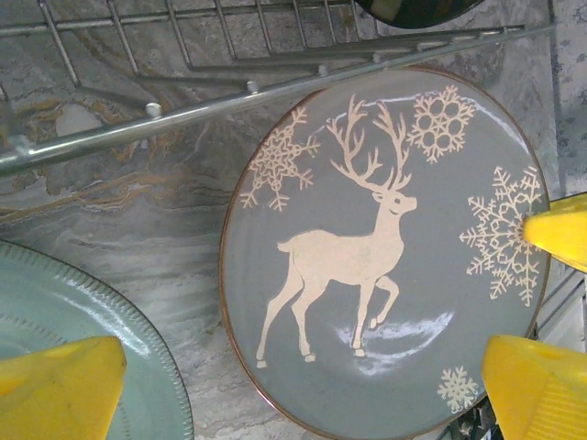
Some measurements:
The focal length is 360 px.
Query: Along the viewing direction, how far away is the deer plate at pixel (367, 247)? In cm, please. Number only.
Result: 20.8
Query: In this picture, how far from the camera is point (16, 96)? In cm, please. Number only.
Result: 15.3
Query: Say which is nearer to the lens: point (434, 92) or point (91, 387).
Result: point (91, 387)
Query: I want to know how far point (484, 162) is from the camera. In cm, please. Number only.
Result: 22.2
